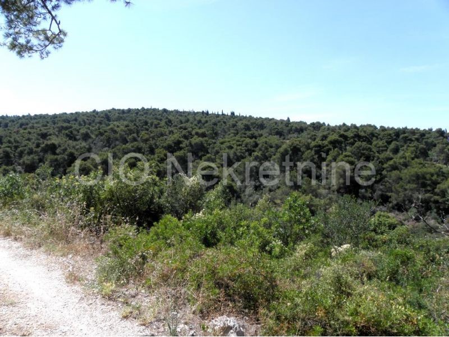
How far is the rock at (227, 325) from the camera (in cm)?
274.2
